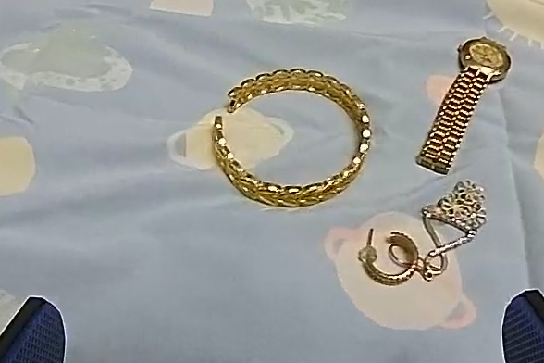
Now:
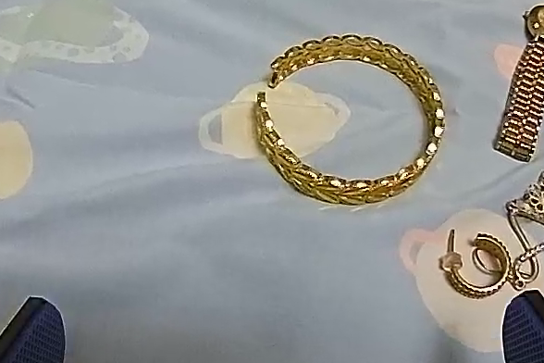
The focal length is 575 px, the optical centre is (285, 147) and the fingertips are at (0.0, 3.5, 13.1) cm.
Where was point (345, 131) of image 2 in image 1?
[288, 147]
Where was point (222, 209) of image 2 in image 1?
[182, 208]
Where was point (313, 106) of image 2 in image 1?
[262, 127]
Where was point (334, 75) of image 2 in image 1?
[282, 102]
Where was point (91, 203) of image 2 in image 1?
[79, 201]
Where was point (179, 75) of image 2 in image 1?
[154, 101]
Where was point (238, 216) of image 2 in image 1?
[194, 214]
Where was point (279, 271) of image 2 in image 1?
[226, 258]
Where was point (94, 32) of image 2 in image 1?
[88, 66]
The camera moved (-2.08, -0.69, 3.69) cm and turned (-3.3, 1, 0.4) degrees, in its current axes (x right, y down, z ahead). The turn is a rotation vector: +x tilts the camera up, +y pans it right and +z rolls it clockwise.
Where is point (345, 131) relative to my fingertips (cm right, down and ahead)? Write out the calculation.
Same point in image 1: (288, 147)
Lens distortion: small
Without the rotation = (288, 147) rotated by (3.3, -1, -0.4) degrees = (278, 114)
Parallax in x = 278 - 345 = -67 px
Pixels from centre = 278 - 285 = -7 px
Depth = (focal length × move right - pixels from centre × move ahead) / parallax = (575 × (-2.08) - (-7) × 3.69) / (-67) = (-1196 - (-25.83)) / (-67) = -1170.17 / (-67) = 17.5 cm
Right of the camera = (x - centre x) × depth / focal length = (345 - 285) × 17.5 / 575 = 1.8 cm
Down from the camera = (y - centre y) × depth / focal length = (131 - 147) × 17.5 / 575 = -0.5 cm
Offset = (right, down, depth) - fingertips = (1.8, -0.5, 17.5) - (0.0, 3.5, 13.1) = (1.8, -4.0, 4.4) cm
Between the fingers? no
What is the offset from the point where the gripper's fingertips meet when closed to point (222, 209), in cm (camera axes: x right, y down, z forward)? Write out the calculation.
Same point in image 1: (182, 208)
Lens distortion: small
Without the rotation = (182, 208) rotated by (3.3, -1, -0.4) degrees = (172, 176)
Parallax in x = 172 - 222 = -50 px
Pixels from centre = 172 - 285 = -113 px
Depth = (focal length × move right - pixels from centre × move ahead) / parallax = (575 × (-2.08) - (-113) × 3.69) / (-50) = (-1196 - (-416.97)) / (-50) = -779.03 / (-50) = 15.6 cm
Right of the camera = (x - centre x) × depth / focal length = (222 - 285) × 15.6 / 575 = -1.7 cm
Down from the camera = (y - centre y) × depth / focal length = (209 - 147) × 15.6 / 575 = 1.7 cm
Offset = (right, down, depth) - fingertips = (-1.7, 1.7, 15.6) - (0.0, 3.5, 13.1) = (-1.7, -1.8, 2.5) cm
Between the fingers? no
